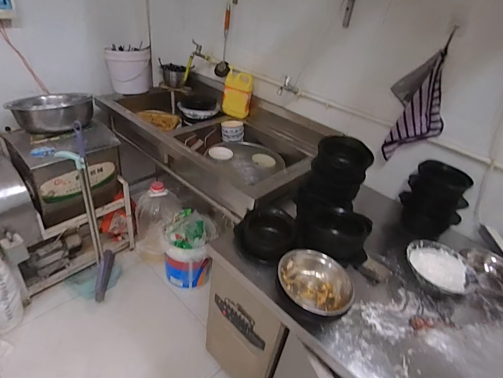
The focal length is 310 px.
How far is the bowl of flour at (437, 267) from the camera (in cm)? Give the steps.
Opposite edges: (406, 247), (475, 288)
True size ≈ 24.9 cm
Apparent size = √((475 - 406)² + (288 - 247)²) = 80 px
Distance from the camera = focal length × true size / apparent size = 310 × 24.9 / 80 = 96.5 cm
